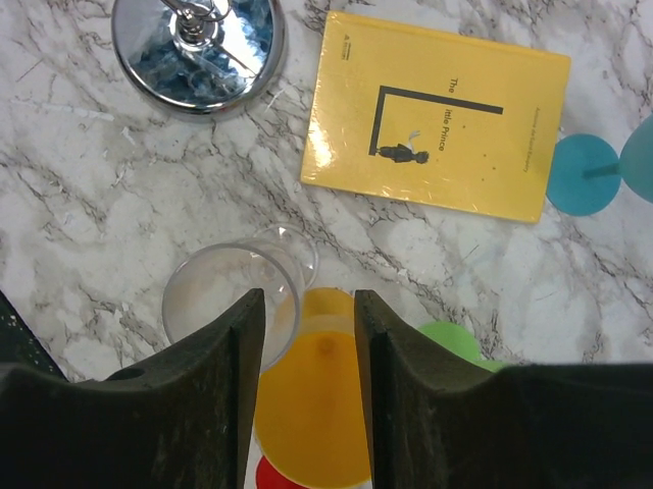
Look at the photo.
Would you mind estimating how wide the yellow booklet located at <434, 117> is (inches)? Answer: 5.7 in.
